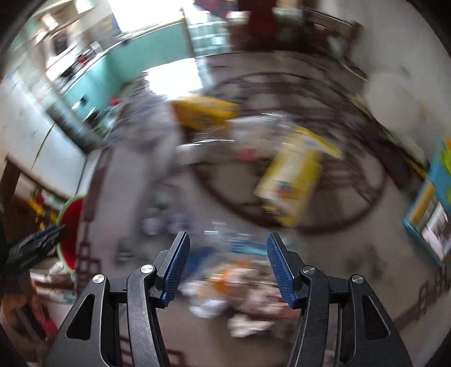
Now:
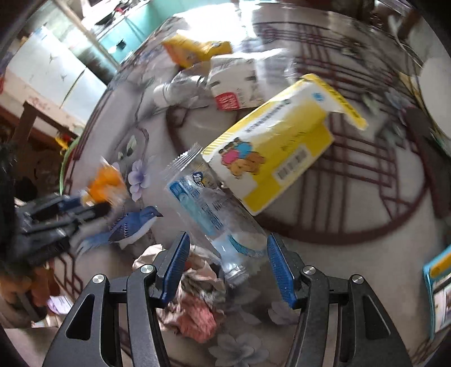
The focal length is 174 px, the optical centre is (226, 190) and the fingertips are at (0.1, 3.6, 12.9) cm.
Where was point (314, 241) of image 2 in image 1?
[327, 232]
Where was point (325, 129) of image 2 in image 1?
[316, 162]
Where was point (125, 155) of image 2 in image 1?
[159, 210]
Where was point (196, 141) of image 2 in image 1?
[230, 188]
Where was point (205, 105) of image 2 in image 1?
[226, 159]
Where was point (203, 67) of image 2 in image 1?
[220, 128]
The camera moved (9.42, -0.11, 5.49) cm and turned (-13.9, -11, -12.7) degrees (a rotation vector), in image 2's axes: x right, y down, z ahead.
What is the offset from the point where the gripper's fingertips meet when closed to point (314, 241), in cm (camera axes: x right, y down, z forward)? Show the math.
Match in image 1: (327, 232)
Lens distortion: too large to triangulate
Estimated depth ≈ 13.7 cm
Right of the camera ≈ 7.9 cm
Down from the camera ≈ 4.5 cm
Offset = (right, down, depth) - fingertips = (7.9, 4.5, 13.7) - (0.1, 3.6, 12.9) = (7.8, 0.9, 0.8) cm
Between the fingers? no
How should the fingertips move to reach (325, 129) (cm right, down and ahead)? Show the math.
Match in image 1: (316, 162)
Lens distortion: large, but it has little effect on this depth
Without the rotation = (316, 162) rotated by (13.9, 11, 12.7) degrees = (382, 139)
Disparity in x = 382 - 325 = 57 px
Pixels from centre = 382 - 226 = 156 px
Depth = (focal length · move right - pixels from centre · move ahead) / disparity = (174 · 9.42 - 156 · 5.49) / 57 = (1639.08 - 856.44) / 57 = 782.64 / 57 = 13.7 cm
Right of the camera ≈ 9.4 cm
Down from the camera ≈ -5.8 cm
Offset = (right, down, depth) - fingertips = (9.4, -5.8, 13.7) - (0.1, 3.6, 12.9) = (9.3, -9.4, 0.8) cm
Between the fingers? no
